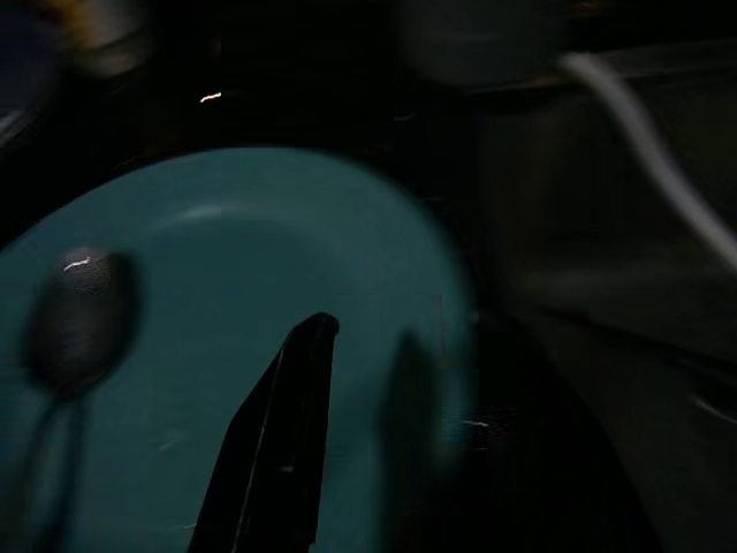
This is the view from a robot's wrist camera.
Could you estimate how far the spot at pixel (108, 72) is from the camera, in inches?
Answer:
13.2 inches
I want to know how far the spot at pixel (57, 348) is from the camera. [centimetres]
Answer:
18.3 centimetres
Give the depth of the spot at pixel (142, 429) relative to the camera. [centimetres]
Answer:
16.3 centimetres
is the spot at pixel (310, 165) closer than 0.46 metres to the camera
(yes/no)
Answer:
yes
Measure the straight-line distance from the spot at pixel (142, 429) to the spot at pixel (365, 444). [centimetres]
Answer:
8.4 centimetres
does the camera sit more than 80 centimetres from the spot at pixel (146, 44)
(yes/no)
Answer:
no
